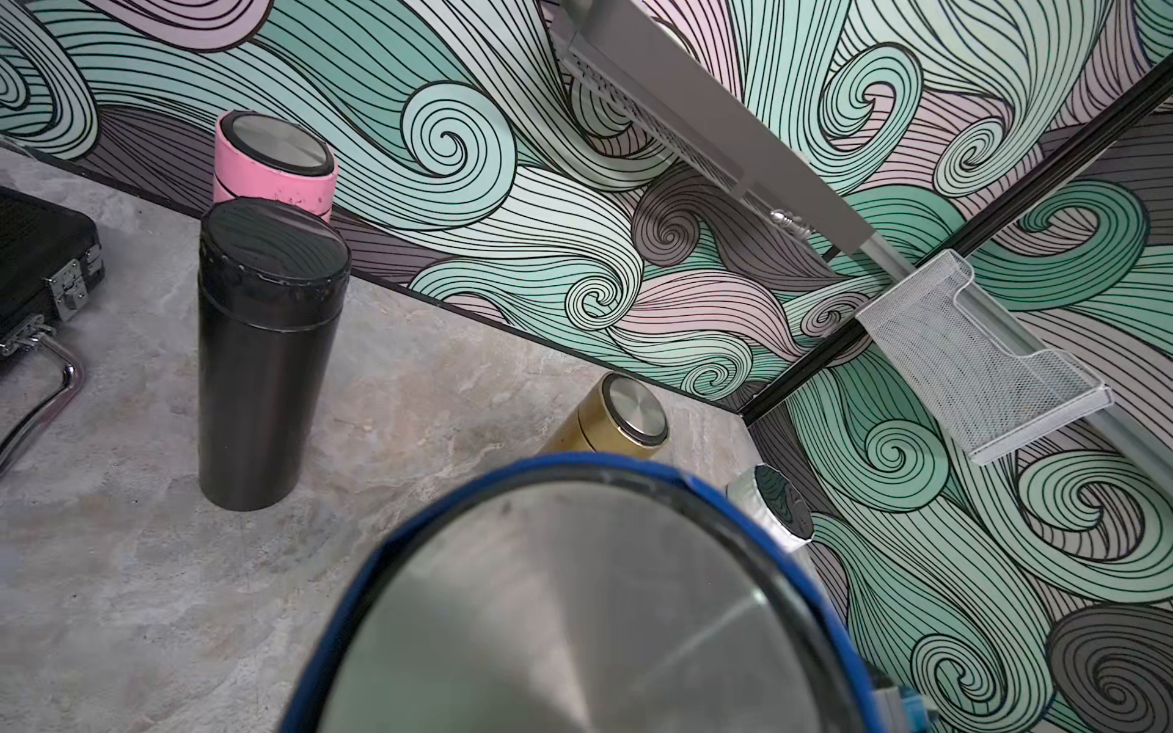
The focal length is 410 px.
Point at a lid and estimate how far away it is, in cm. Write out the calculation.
Position in the image: (275, 258)
Edges: (263, 327), (281, 203)
Apparent size = √((281 - 263)² + (327 - 203)²) = 125 px
True size ≈ 6.7 cm
Depth = focal length × true size / apparent size = 410 × 6.7 / 125 = 22.0 cm
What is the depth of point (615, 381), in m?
0.301
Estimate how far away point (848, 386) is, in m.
0.788
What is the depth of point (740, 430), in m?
0.858
